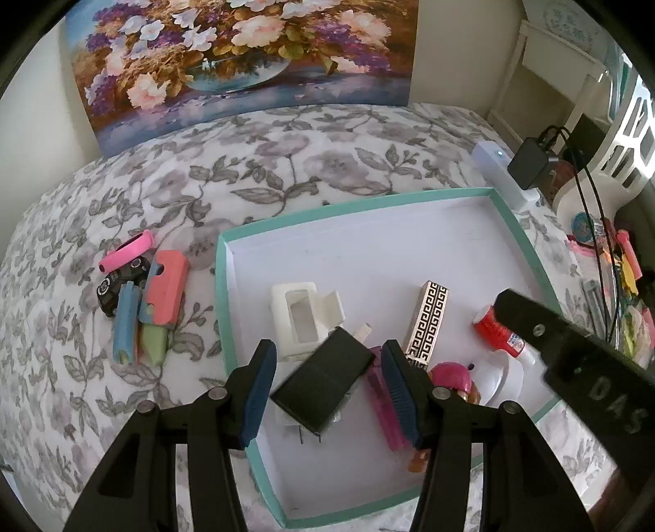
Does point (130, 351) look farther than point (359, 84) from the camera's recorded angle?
No

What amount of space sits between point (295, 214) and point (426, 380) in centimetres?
16.0

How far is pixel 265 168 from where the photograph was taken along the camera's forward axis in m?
0.26

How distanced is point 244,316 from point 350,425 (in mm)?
116

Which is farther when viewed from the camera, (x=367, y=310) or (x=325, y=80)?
(x=325, y=80)

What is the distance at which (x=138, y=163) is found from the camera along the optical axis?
0.943 ft

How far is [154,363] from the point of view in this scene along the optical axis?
164 mm

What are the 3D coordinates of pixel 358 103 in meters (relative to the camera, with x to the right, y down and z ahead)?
(0.053, -0.295, 0.340)

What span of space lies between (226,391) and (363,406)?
11.9 cm

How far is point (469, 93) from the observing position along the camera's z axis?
0.37 meters

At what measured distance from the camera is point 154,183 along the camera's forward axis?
262mm

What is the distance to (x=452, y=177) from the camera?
0.877ft

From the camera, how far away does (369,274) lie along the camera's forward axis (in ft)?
0.68

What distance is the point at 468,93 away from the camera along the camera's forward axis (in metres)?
0.37

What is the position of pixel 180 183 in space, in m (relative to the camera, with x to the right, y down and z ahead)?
(-0.181, -0.122, 0.258)

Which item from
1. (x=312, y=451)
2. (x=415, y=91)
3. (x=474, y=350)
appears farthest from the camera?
(x=415, y=91)

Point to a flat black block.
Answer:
[324, 385]

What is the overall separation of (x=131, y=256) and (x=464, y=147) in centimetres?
44.8
